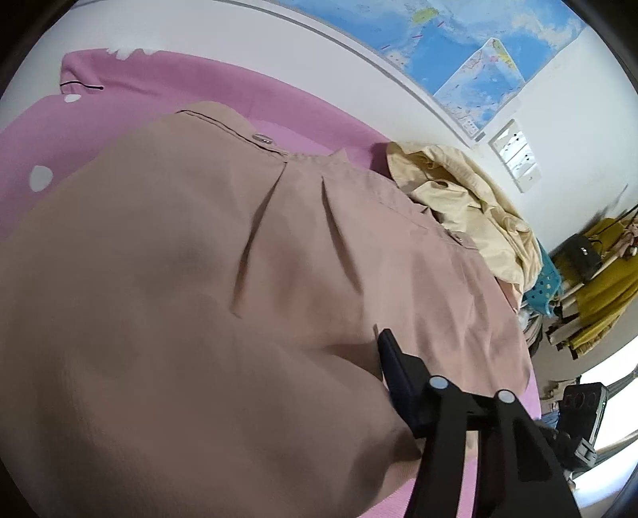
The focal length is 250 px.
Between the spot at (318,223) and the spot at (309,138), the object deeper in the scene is the spot at (309,138).
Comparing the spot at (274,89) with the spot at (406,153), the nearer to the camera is the spot at (274,89).
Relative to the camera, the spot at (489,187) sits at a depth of 33.6 cm.
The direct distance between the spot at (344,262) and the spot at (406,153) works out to 29.0 cm.
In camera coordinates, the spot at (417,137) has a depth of 36.0 cm.
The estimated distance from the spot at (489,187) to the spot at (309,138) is 31.9 cm.
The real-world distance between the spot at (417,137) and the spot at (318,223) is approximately 35.0 cm.
